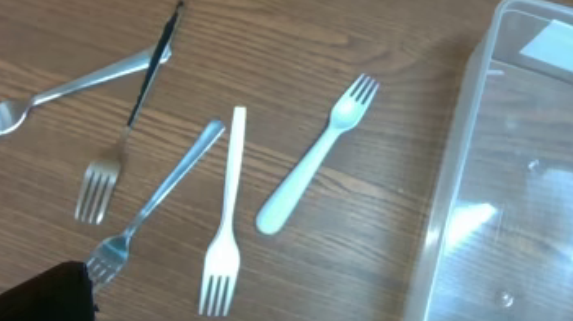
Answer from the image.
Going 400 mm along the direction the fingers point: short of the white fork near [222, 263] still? no
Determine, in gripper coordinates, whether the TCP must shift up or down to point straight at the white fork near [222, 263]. down
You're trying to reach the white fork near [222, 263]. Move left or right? left
